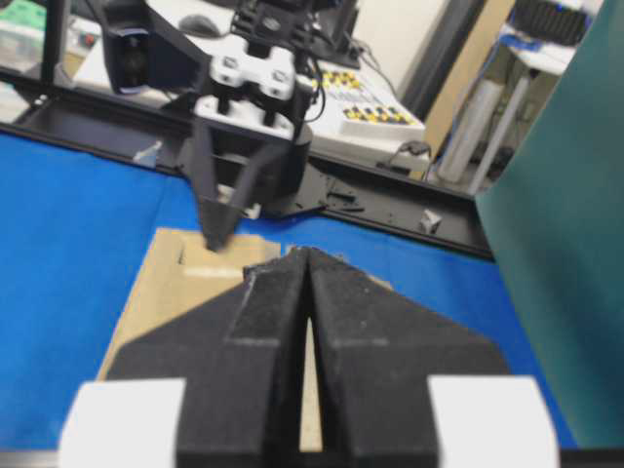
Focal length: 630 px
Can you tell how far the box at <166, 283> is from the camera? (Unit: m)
0.46 metres
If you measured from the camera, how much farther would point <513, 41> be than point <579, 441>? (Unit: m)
2.02 metres
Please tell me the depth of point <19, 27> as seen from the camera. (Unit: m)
2.42 metres
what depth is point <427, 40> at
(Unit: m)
2.82 metres
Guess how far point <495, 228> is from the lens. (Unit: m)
0.92 metres
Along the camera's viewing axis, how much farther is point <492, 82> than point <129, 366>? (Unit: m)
2.76 metres
